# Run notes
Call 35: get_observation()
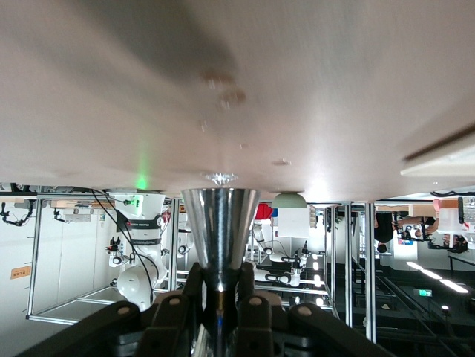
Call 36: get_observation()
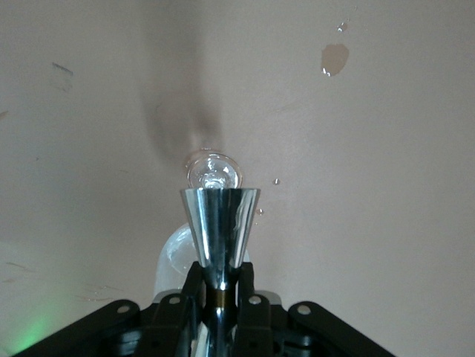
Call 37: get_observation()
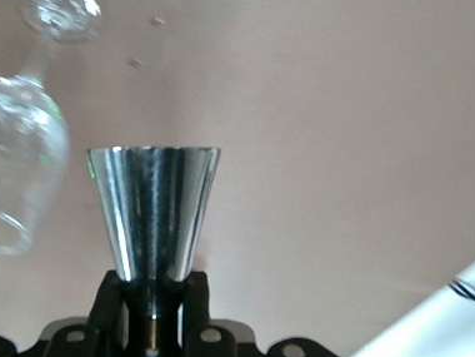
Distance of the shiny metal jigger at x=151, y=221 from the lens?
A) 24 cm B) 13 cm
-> B
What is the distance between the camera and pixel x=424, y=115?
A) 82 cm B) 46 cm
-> B
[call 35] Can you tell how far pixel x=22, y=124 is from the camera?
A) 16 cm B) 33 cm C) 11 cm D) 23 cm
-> D
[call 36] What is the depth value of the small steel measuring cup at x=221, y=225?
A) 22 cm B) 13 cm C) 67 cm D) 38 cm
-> B
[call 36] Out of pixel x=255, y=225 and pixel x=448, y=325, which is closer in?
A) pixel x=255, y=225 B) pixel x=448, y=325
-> A
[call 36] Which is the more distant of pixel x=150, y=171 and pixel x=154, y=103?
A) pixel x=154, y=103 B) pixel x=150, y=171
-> B
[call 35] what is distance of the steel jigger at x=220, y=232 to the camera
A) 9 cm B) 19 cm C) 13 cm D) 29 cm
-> C
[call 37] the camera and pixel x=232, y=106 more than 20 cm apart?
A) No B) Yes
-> B
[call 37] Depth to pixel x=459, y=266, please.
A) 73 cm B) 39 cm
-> A
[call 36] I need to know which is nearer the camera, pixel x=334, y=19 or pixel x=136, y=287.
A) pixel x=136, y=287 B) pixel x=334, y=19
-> B
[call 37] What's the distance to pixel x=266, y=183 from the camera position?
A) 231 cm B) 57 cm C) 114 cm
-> B
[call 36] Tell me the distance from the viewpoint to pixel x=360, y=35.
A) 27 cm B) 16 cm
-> A
